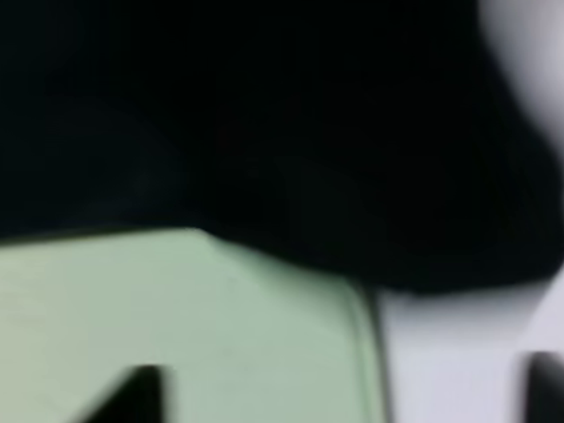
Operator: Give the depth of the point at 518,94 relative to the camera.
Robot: 6.7 in
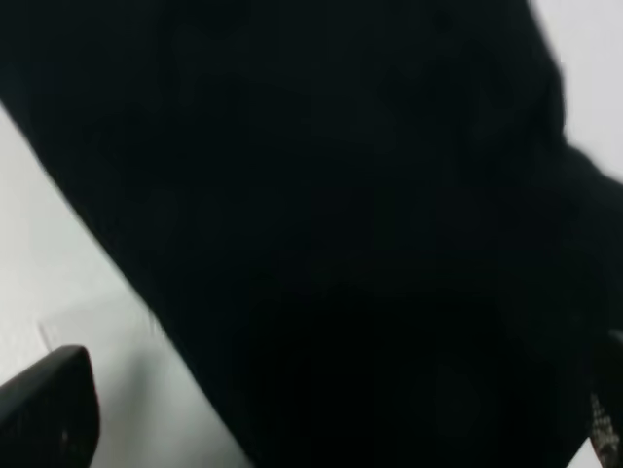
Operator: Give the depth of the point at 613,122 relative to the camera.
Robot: 12.6 in
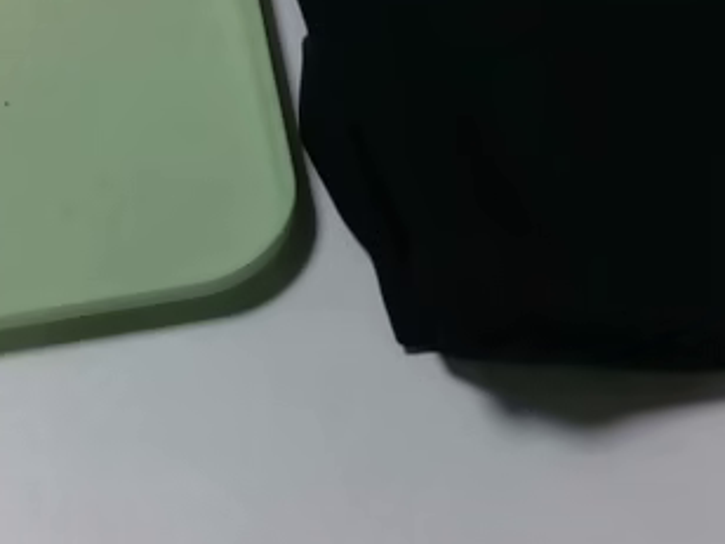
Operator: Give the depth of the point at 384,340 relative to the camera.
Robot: 16.3 in
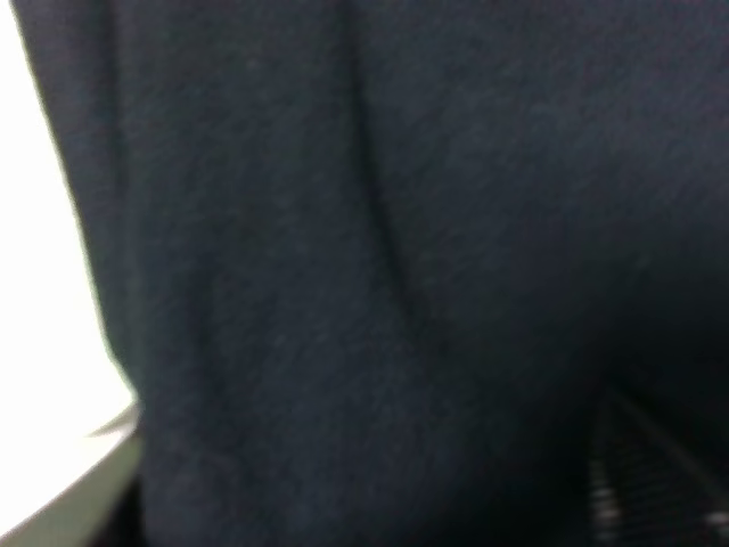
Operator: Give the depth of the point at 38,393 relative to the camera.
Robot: 5.0 in
